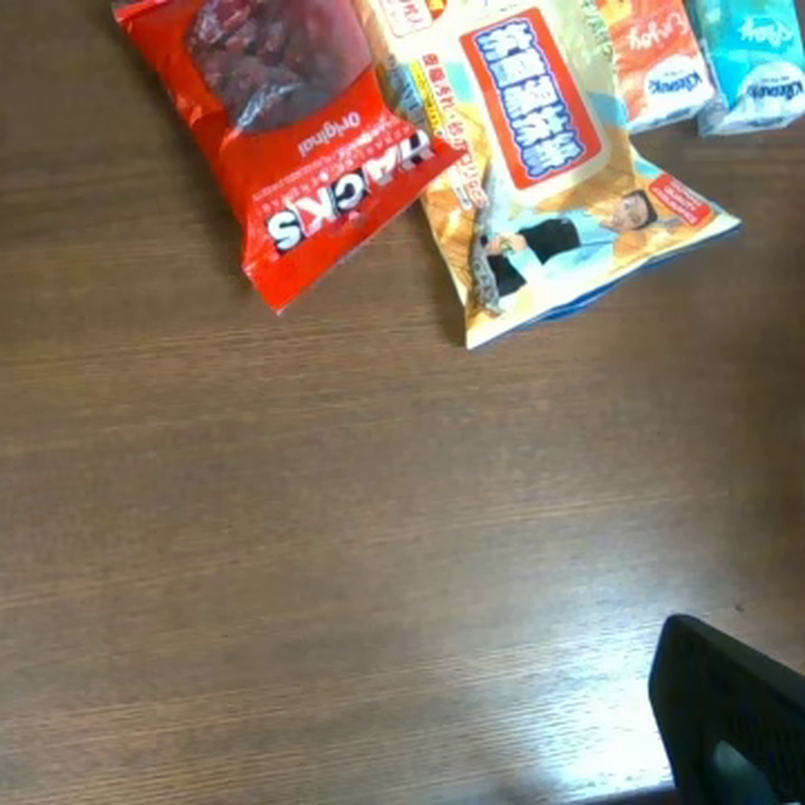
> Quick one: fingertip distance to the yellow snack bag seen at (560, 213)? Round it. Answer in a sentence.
It's 12 inches.
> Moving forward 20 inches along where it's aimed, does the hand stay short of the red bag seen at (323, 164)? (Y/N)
N
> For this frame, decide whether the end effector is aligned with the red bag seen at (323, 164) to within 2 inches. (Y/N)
Y
